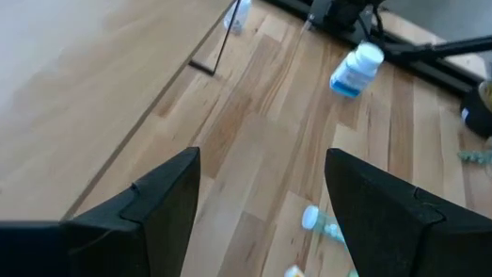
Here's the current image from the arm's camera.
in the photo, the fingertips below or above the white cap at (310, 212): Above.
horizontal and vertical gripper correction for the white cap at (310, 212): Right 7 cm, down 18 cm.
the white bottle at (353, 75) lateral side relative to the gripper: Right.
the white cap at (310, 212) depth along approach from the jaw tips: 20 cm.
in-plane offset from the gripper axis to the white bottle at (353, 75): Right 16 cm, down 6 cm.
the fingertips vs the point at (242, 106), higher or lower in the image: Lower.
